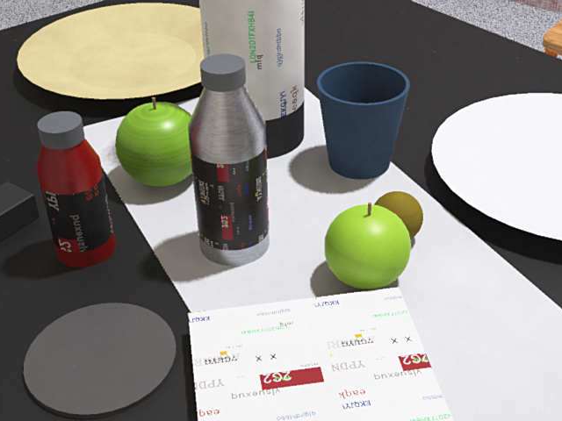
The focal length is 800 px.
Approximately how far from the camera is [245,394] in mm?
478

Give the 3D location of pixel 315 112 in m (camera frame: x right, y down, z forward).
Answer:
(0.034, -0.096, 0.780)

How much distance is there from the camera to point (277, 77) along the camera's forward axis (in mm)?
670

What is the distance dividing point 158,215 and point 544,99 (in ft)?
1.262

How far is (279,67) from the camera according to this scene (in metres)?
0.666

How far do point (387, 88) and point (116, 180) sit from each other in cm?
24.8

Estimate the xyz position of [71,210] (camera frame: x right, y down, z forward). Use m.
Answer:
(-0.150, 0.000, 0.569)

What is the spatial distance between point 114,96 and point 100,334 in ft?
1.032

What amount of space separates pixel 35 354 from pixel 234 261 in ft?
0.511

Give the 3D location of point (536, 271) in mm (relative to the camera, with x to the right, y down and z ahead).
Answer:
(189, 45, 588)

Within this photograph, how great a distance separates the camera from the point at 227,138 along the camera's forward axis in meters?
0.533

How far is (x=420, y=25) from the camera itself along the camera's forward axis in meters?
0.945

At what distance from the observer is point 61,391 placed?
19.65 inches

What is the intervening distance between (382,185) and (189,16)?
1.272 feet

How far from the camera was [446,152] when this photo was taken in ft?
2.266

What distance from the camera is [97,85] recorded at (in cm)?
82.9

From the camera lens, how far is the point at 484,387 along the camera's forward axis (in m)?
0.499
